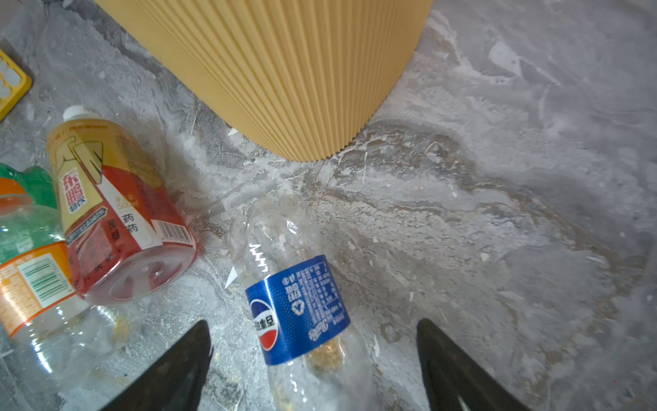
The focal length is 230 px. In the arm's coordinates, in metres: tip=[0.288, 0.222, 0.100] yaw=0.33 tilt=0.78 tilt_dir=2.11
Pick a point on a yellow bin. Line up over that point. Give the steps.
Yellow bin: pixel (295, 67)
Going straight down, the gripper lands at: (322, 317)
Gap right in the picture ≈ -0.001 m
Gap up in the picture ≈ 0.104 m
Picture right, in the arm's axes = (cos(yaw), sin(yaw)) = (cos(0.33), sin(0.33)) = (0.946, 0.324)
Picture up, in the arm's axes = (-sin(yaw), cos(yaw)) = (-0.324, 0.946)
Move = gap right × picture right + gap up × picture up = -0.001 × (0.946, 0.324) + 0.104 × (-0.324, 0.946) = (-0.035, 0.098) m
Goal = tip + move = (0.288, 0.222) + (-0.035, 0.098) = (0.253, 0.320) m
Length of the move = √((-0.035)² + 0.098²) = 0.104 m
Already lined up (within 0.02 m)? 0.104 ≥ 0.02, so no
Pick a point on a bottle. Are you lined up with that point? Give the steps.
Bottle: pixel (311, 340)
Going straight down, the gripper lands at: (322, 317)
Gap right in the picture ≈ -0.005 m
Gap up in the picture ≈ -0.010 m
Picture right, in the arm's axes = (cos(yaw), sin(yaw)) = (cos(0.33), sin(0.33)) = (0.946, 0.324)
Picture up, in the arm's axes = (-sin(yaw), cos(yaw)) = (-0.324, 0.946)
Move = gap right × picture right + gap up × picture up = -0.005 × (0.946, 0.324) + (-0.010) × (-0.324, 0.946) = (-0.001, -0.011) m
Goal = tip + move = (0.288, 0.222) + (-0.001, -0.011) = (0.287, 0.211) m
Length of the move = √((-0.001)² + (-0.011)²) = 0.011 m
Lined up (within 0.02 m)? 0.011 < 0.02, so yes
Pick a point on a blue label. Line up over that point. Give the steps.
Blue label: pixel (297, 306)
Going straight down, the gripper lands at: (322, 317)
Gap right in the picture ≈ -0.013 m
Gap up in the picture ≈ 0.005 m
Picture right, in the arm's axes = (cos(yaw), sin(yaw)) = (cos(0.33), sin(0.33)) = (0.946, 0.324)
Picture up, in the arm's axes = (-sin(yaw), cos(yaw)) = (-0.324, 0.946)
Move = gap right × picture right + gap up × picture up = -0.013 × (0.946, 0.324) + 0.005 × (-0.324, 0.946) = (-0.014, 0.001) m
Goal = tip + move = (0.288, 0.222) + (-0.014, 0.001) = (0.274, 0.223) m
Length of the move = √((-0.014)² + 0.001²) = 0.014 m
Already lined up (within 0.02 m)? 0.014 < 0.02, so yes
